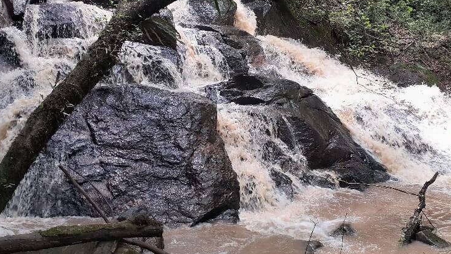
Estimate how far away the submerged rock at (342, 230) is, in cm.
571.1
